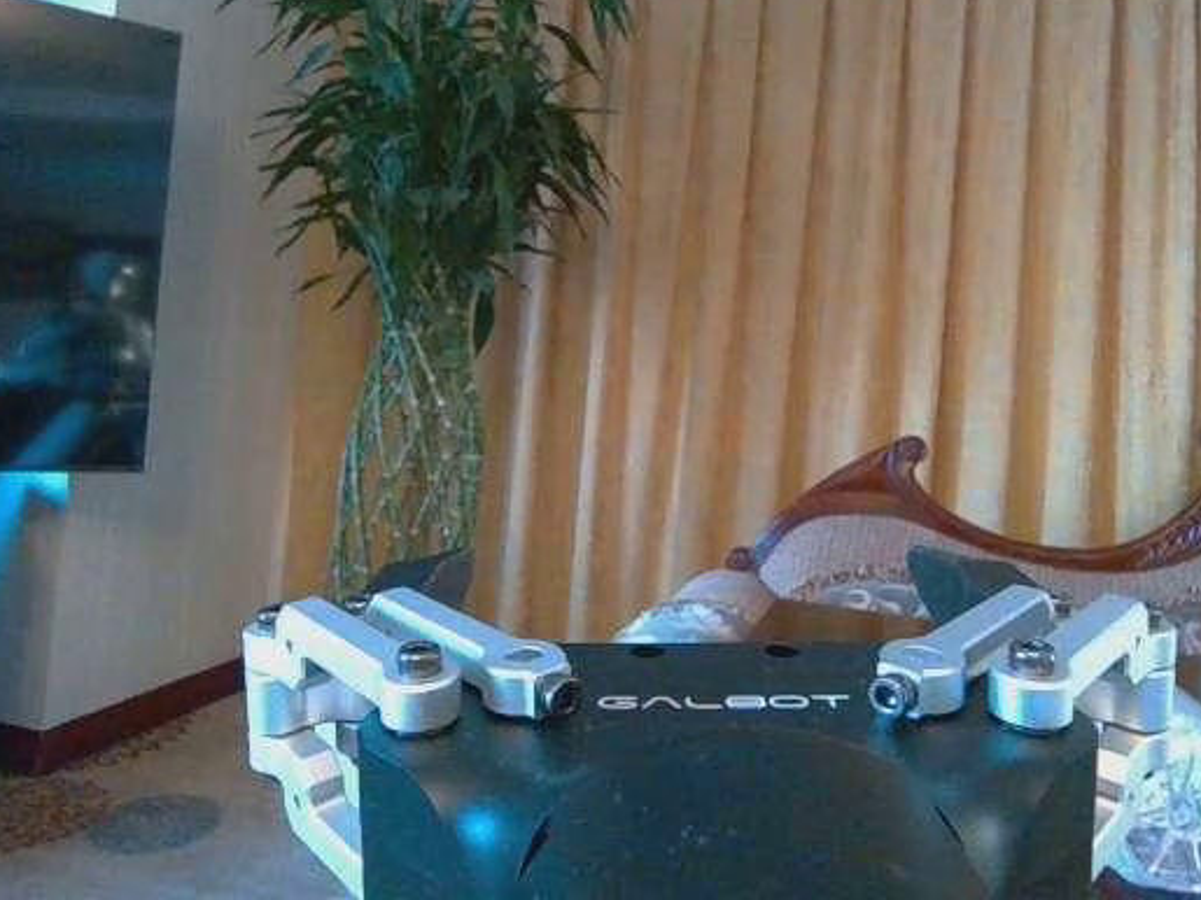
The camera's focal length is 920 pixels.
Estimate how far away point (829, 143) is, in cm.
240.9
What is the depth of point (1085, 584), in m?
1.632
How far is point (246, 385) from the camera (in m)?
2.565
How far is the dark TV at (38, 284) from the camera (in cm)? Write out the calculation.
Physical span ≈ 92.8 cm
Endpoints: (38, 3), (38, 467)
Span in pixels = 467 - 3 = 464 px
Distance = focal length × physical span / span in pixels = 920 × 92.8 / 464 = 184.0 cm
